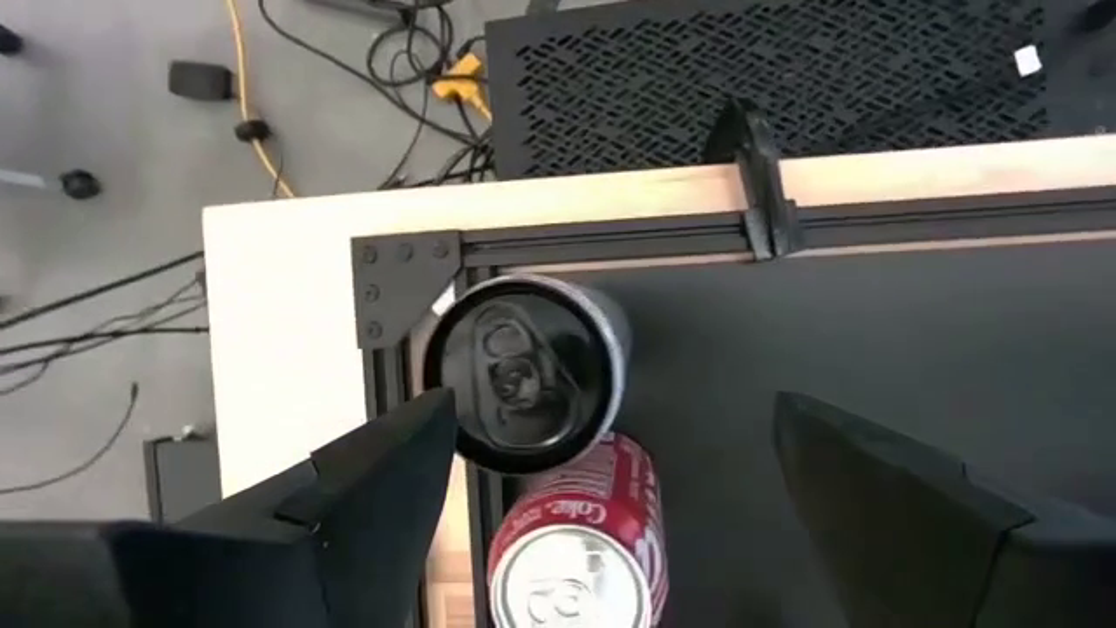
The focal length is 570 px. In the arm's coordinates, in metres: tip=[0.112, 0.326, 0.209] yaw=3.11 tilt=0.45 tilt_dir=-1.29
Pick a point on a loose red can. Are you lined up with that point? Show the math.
Loose red can: pixel (567, 550)
Going straight down, the gripper lands at: (624, 402)
Offset right in the picture ≈ -0.020 m
Offset up in the picture ≈ -0.051 m
Picture right, in the arm's axes = (cos(yaw), sin(yaw)) = (cos(3.11), sin(3.11)) = (-1.000, 0.032)
Picture up, in the arm's axes = (-sin(yaw), cos(yaw)) = (-0.032, -1.000)
Move = offset right × picture right + offset up × picture up = -0.020 × (-1.000, 0.032) + (-0.051) × (-0.032, -1.000) = (0.022, 0.050) m
Goal = tip + move = (0.112, 0.326) + (0.022, 0.050) = (0.134, 0.376) m
Length of the move = √(0.022² + 0.050²) = 0.055 m
Lined up (within 0.02 m)? 0.055 ≥ 0.02, so no
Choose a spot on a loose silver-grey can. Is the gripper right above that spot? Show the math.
Loose silver-grey can: pixel (522, 377)
Going straight down, the gripper lands at: (624, 402)
Offset right in the picture ≈ -0.027 m
Offset up in the picture ≈ 0.006 m
Picture right, in the arm's axes = (cos(yaw), sin(yaw)) = (cos(3.11), sin(3.11)) = (-1.000, 0.032)
Picture up, in the arm's axes = (-sin(yaw), cos(yaw)) = (-0.032, -1.000)
Move = offset right × picture right + offset up × picture up = -0.027 × (-1.000, 0.032) + 0.006 × (-0.032, -1.000) = (0.027, -0.007) m
Goal = tip + move = (0.112, 0.326) + (0.027, -0.007) = (0.139, 0.319) m
Length of the move = √(0.027² + (-0.007)²) = 0.028 m
Lined up (within 0.02 m)? 0.028 ≥ 0.02, so no
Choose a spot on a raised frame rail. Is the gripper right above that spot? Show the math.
Raised frame rail: pixel (872, 227)
Going straight down, the gripper lands at: (624, 402)
Offset right in the picture ≈ 0.117 m
Offset up in the picture ≈ 0.077 m
Picture right, in the arm's axes = (cos(yaw), sin(yaw)) = (cos(3.11), sin(3.11)) = (-1.000, 0.032)
Picture up, in the arm's axes = (-sin(yaw), cos(yaw)) = (-0.032, -1.000)
Move = offset right × picture right + offset up × picture up = 0.117 × (-1.000, 0.032) + 0.077 × (-0.032, -1.000) = (-0.119, -0.073) m
Goal = tip + move = (0.112, 0.326) + (-0.119, -0.073) = (-0.007, 0.253) m
Length of the move = √((-0.119)² + (-0.073)²) = 0.140 m
Lined up (within 0.02 m)? 0.140 ≥ 0.02, so no
